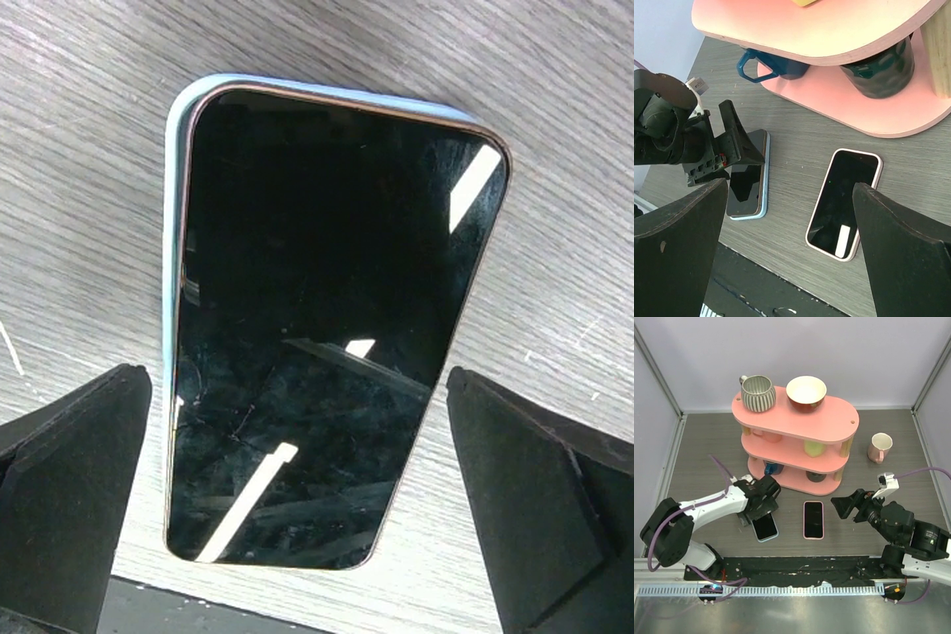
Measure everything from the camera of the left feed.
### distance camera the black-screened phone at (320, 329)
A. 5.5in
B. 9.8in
A

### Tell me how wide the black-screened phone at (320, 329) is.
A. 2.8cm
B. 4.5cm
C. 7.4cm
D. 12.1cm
C

